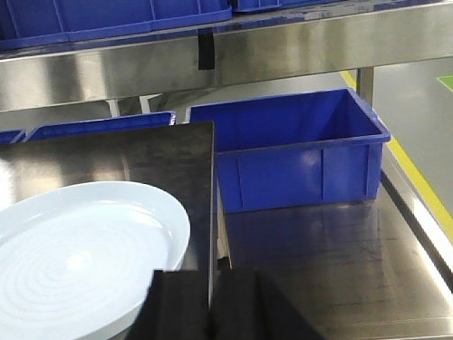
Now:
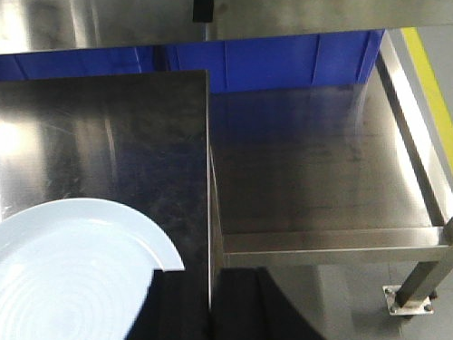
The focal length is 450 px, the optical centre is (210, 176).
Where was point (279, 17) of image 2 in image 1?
[268, 62]
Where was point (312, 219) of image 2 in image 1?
[337, 315]
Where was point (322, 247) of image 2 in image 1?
[351, 339]
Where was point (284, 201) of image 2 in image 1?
[306, 300]
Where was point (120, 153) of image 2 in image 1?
[135, 169]
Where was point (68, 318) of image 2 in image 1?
[74, 271]
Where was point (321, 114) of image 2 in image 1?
[335, 225]
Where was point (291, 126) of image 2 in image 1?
[307, 235]
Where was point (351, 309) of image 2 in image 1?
out of view
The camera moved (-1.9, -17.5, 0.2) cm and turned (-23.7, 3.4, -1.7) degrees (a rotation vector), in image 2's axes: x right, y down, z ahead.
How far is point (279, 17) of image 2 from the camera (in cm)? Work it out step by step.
In image 1: (268, 62)
Lens distortion: small
Without the rotation = (268, 62) rotated by (23.7, -3.4, 1.7) degrees = (258, -171)
Disparity in y = -171 - 17 = -188 px
Pixels from centre = -171 - 176 = -347 px
Depth = (focal length * move down - pixels from centre * move ahead) / disparity = (450 * (-17.5) - (-347) * 0.2) / (-188) = (-7875 - (-69.4)) / (-188) = -7805.6 / (-188) = 41.5 cm
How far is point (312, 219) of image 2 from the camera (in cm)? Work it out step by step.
In image 1: (337, 315)
Lens distortion: small
Without the rotation = (337, 315) rotated by (23.7, -3.4, 1.7) degrees = (303, 127)
Disparity in y = 127 - 219 = -92 px
Pixels from centre = 127 - 176 = -49 px
Depth = (focal length * move down - pixels from centre * move ahead) / disparity = (450 * (-17.5) - (-49) * 0.2) / (-92) = (-7875 - (-9.8)) / (-92) = -7865.2 / (-92) = 85.5 cm
